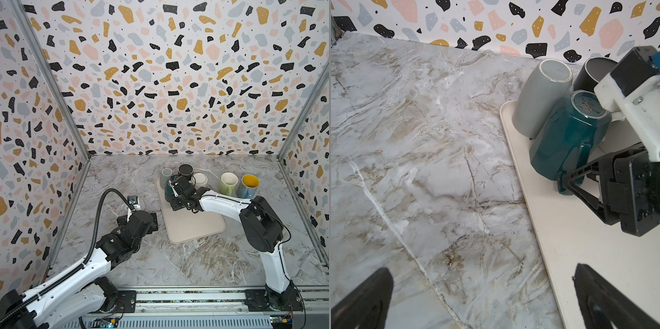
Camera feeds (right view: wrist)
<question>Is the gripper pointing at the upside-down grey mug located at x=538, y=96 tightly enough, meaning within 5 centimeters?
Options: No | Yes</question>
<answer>No</answer>
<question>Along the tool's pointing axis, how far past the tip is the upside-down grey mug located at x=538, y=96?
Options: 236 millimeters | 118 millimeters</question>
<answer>236 millimeters</answer>
